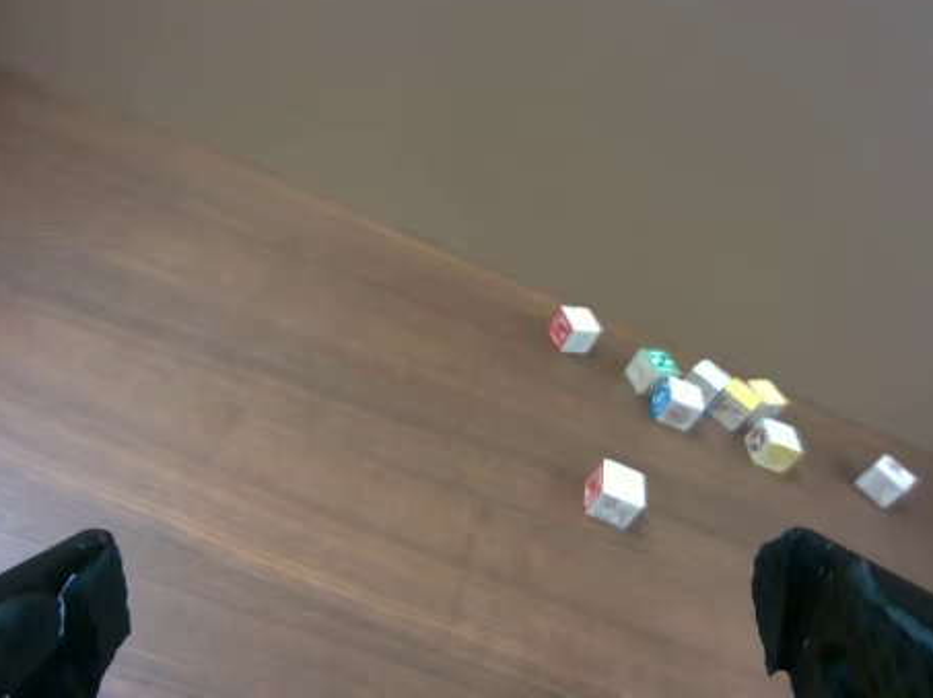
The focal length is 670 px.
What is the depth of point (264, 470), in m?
0.40
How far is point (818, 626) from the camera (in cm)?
8.6
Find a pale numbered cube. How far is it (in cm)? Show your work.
Location: (773, 443)
Edges: (754, 425), (792, 463)
Apparent size = √((792 - 754)² + (463 - 425)²) = 54 px
Real size ≈ 4.4 cm
Distance = focal length · real size / apparent size = 670 · 4.4 / 54 = 54.6 cm
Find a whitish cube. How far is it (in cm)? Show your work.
Location: (678, 398)
Edges: (652, 393), (701, 413)
Apparent size = √((701 - 652)² + (413 - 393)²) = 53 px
Real size ≈ 4.4 cm
Distance = focal length · real size / apparent size = 670 · 4.4 / 53 = 55.6 cm
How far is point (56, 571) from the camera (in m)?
0.08
